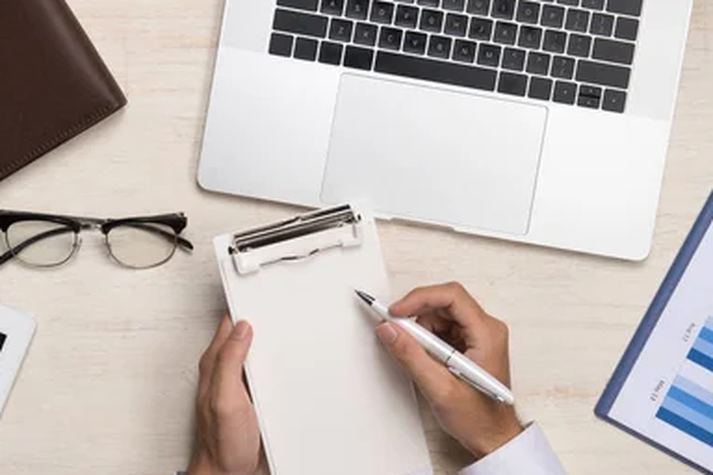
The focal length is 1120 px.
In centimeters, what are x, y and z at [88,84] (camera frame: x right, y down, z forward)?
(-25, -14, 104)

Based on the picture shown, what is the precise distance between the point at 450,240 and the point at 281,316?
0.18 m

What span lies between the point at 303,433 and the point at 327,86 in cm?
32

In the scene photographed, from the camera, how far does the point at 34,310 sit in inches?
41.9

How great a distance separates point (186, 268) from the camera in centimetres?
107

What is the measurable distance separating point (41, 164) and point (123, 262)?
123 millimetres

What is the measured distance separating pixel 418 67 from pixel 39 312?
1.40ft

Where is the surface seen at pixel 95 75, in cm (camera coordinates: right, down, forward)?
(-24, -15, 105)

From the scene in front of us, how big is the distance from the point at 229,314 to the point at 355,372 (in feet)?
0.43

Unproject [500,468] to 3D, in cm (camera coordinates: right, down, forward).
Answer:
(13, 21, 103)

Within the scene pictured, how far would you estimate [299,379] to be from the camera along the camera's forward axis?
1.03m

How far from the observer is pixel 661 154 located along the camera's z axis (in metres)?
1.07

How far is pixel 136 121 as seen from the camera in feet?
3.53

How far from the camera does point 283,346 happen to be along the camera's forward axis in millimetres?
1029

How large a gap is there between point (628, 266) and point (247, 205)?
375 mm

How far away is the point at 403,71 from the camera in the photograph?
1.05 m

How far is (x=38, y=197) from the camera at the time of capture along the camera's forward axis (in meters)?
1.07

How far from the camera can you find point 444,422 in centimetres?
104
